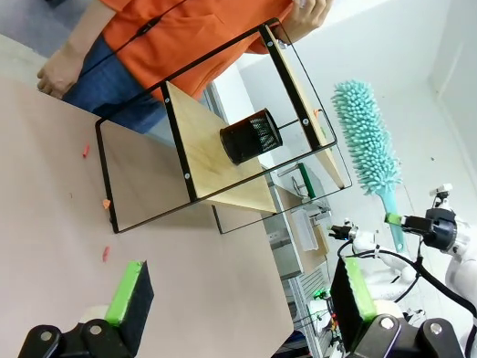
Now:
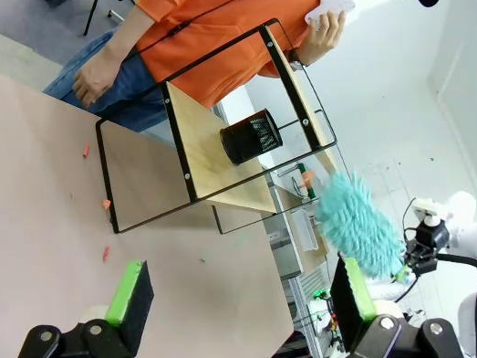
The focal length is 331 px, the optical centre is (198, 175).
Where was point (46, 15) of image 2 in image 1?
[47, 15]
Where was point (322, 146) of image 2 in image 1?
[322, 146]
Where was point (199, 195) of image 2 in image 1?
[199, 195]
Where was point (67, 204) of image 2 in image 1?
[67, 204]
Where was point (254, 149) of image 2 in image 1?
[253, 149]
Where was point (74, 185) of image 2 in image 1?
[74, 185]
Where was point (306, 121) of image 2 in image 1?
[307, 120]
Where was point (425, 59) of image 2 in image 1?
[425, 59]
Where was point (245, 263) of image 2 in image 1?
[245, 263]
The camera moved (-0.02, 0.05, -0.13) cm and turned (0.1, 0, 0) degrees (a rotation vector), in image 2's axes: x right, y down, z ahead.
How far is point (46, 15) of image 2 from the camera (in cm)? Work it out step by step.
Same point in image 1: (47, 15)
Lens distortion: too large to triangulate
Estimated depth ≈ 190.9 cm
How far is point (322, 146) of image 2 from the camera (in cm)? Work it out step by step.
Same point in image 1: (322, 146)
Lens distortion: too large to triangulate
Estimated depth ≈ 37.6 cm
